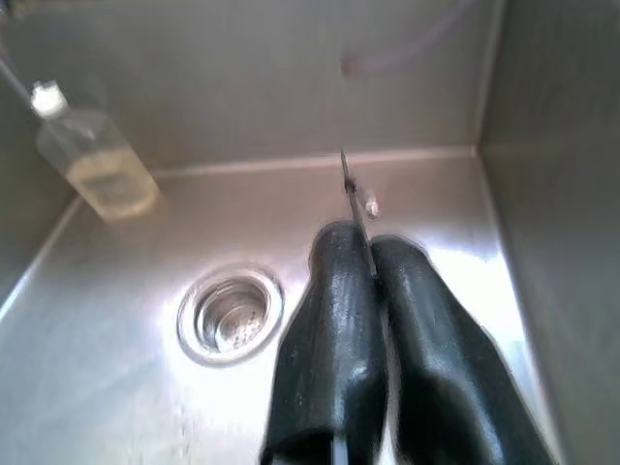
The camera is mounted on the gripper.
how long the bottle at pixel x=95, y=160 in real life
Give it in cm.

17 centimeters

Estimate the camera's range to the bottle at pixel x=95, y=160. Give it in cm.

42 centimeters

